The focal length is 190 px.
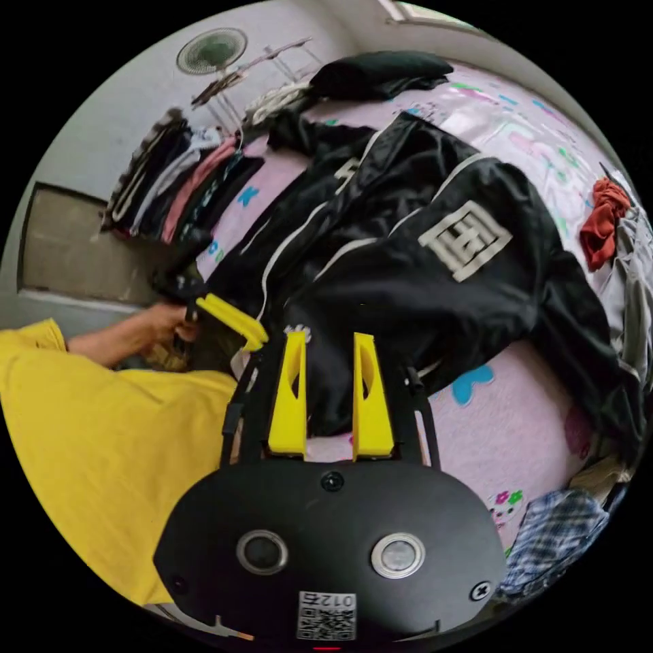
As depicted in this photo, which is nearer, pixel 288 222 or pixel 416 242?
pixel 416 242

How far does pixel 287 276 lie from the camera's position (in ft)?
1.17

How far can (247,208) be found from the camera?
478mm

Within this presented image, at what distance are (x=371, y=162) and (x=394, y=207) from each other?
139mm

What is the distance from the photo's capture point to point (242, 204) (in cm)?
49.4

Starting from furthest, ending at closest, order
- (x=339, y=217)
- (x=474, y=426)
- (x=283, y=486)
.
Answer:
(x=339, y=217) → (x=474, y=426) → (x=283, y=486)

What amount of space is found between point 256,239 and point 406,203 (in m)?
0.32

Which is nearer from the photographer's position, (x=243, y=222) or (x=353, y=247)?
(x=353, y=247)

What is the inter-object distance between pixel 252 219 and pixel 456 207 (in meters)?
0.49

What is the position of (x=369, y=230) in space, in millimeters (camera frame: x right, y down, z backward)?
(70, -173, -295)

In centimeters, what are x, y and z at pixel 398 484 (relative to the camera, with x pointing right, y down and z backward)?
(2.0, 4.3, -4.2)

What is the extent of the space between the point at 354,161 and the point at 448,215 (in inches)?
10.39

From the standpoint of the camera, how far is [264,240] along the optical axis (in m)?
0.38

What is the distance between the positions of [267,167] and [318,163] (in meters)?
0.28

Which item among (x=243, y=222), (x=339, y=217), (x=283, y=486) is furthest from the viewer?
(x=243, y=222)

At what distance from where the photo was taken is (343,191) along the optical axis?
314 mm

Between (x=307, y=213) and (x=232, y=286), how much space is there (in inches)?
9.35

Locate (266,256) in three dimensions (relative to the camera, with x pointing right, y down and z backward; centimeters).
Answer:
(-12.9, -15.7, -37.2)

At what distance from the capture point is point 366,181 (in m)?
0.30

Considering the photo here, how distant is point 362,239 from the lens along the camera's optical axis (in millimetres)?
296

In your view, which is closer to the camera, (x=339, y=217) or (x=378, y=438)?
(x=378, y=438)

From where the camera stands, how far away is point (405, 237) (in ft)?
0.88

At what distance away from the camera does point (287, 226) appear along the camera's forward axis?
1.200 ft
